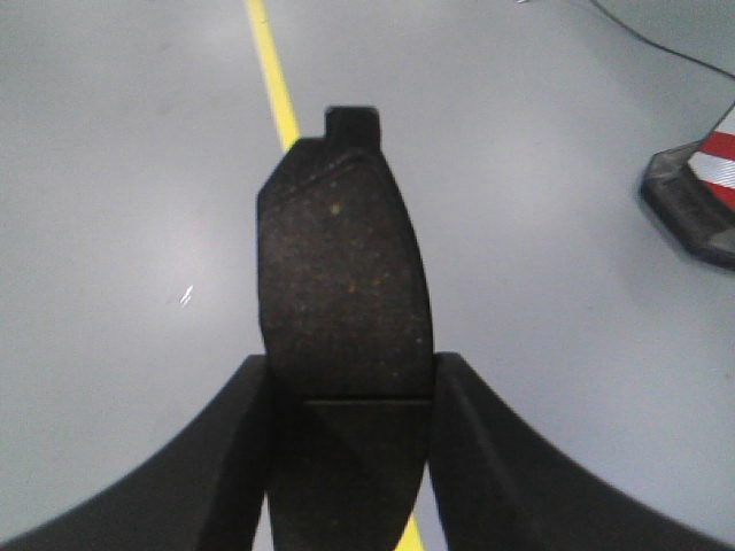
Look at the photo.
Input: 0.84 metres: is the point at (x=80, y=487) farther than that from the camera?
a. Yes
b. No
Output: a
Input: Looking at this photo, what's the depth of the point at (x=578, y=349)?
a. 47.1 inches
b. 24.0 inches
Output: a
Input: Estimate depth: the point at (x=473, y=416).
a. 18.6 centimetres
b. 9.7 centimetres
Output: b
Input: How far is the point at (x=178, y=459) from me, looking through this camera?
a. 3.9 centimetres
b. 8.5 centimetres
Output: b
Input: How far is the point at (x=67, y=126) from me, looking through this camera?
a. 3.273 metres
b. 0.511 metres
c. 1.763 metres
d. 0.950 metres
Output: c
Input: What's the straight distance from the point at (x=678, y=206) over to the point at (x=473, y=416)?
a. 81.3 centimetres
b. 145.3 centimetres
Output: b
